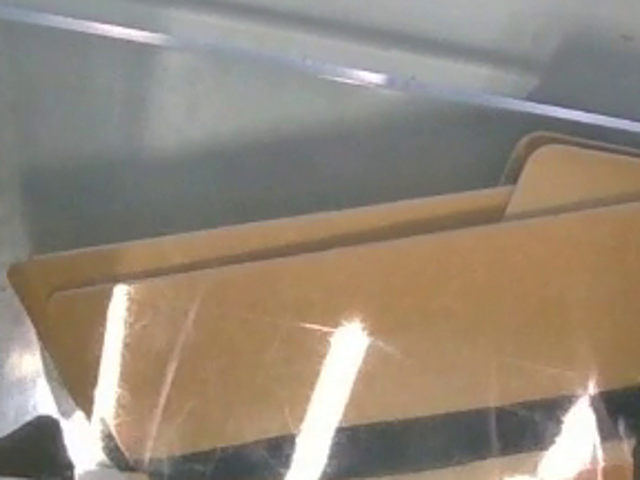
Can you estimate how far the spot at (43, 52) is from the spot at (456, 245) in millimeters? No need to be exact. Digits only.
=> 55
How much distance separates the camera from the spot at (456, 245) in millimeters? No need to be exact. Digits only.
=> 122
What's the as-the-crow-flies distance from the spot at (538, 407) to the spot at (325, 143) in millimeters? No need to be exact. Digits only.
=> 50
